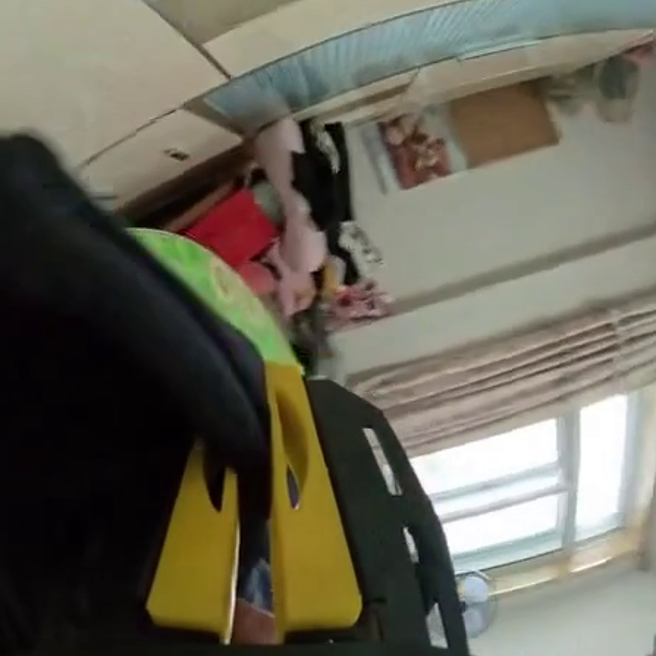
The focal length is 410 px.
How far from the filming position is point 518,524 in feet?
10.27

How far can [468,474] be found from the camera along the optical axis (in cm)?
307.5

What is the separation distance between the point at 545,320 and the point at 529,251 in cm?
41.0

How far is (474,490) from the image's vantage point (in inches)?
121.94

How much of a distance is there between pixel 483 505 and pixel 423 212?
2.31m

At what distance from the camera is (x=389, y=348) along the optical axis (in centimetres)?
251.6

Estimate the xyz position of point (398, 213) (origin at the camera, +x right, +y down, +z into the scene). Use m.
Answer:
(0.411, -0.646, 2.326)

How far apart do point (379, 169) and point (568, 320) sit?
138.8 centimetres

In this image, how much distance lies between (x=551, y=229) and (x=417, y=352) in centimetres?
108.8

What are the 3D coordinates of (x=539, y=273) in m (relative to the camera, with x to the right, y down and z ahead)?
(1.245, -0.331, 2.304)

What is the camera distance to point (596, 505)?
291.3cm

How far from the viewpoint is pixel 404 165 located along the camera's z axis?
222.2cm

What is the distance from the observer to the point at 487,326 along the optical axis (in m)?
2.41

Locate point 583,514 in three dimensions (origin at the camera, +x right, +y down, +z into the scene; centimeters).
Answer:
(222.3, 144.8, 295.2)

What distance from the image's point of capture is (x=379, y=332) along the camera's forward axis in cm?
250.2

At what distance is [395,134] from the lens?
7.065 ft
